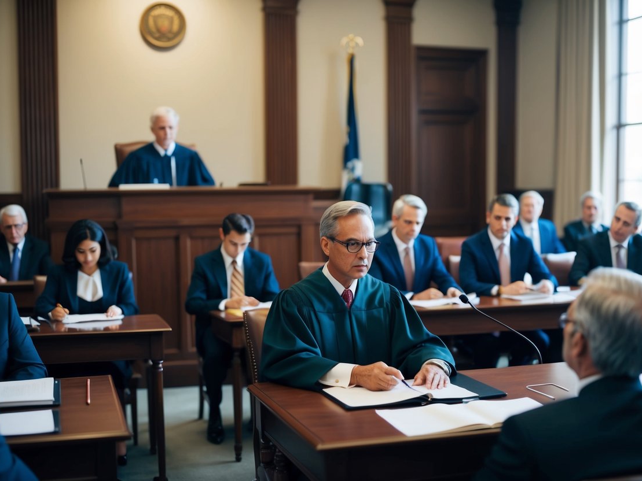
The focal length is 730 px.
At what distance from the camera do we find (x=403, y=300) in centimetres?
275

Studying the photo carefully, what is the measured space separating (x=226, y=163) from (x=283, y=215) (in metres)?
2.64

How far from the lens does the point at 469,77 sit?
9.29 metres

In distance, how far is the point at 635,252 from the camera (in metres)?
5.36

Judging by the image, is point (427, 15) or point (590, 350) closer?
point (590, 350)

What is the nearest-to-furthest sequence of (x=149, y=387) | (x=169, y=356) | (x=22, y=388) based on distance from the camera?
(x=22, y=388)
(x=149, y=387)
(x=169, y=356)

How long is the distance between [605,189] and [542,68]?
6.16ft

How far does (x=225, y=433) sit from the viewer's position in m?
4.57

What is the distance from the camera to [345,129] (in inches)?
340

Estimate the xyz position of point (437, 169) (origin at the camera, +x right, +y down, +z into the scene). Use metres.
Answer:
(1.49, -0.91, 9.32)

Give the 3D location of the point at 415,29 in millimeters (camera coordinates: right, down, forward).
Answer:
(1147, -2573, 8901)

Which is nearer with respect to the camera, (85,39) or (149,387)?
(149,387)

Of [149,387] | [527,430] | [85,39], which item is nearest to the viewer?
[527,430]

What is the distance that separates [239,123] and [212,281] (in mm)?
3924

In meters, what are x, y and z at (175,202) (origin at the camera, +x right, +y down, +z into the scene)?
(-1.13, -0.29, 5.68)

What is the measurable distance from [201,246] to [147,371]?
1395mm

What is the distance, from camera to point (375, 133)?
8.86 metres

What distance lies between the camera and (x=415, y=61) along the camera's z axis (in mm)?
8964

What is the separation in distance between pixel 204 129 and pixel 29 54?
1948mm

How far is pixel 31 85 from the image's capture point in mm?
7645

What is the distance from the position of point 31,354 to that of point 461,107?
7398mm

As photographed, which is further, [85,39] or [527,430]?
[85,39]

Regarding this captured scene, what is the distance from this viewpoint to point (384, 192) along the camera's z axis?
8095 millimetres
